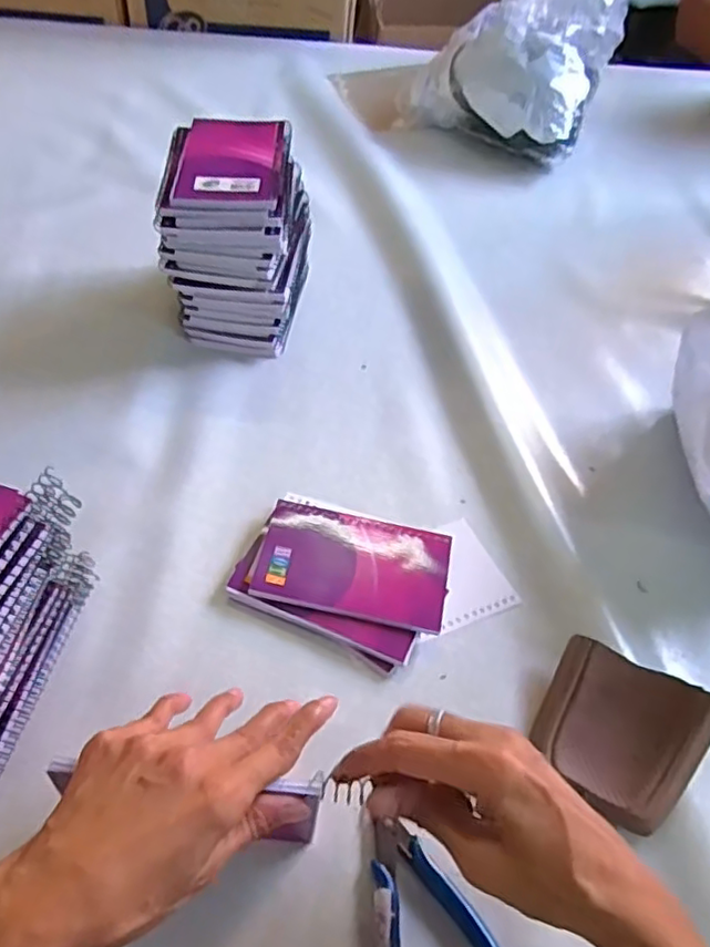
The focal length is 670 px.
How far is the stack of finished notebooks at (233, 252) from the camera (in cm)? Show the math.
Edge pixels: (234, 119), (230, 352)
Real size ≈ 20.5 cm
Size in pixels = √((234 - 230)² + (352 - 119)²) = 233 px
Depth = focal length · real size / size in pixels = 670 · 20.5 / 233 = 58.9 cm
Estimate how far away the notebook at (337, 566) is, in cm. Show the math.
Edge pixels: (259, 547), (447, 592)
Real size ≈ 13.5 cm
Size in pixels = √((447 - 259)² + (592 - 547)²) = 193 px
Depth = focal length · real size / size in pixels = 670 · 13.5 / 193 = 46.9 cm
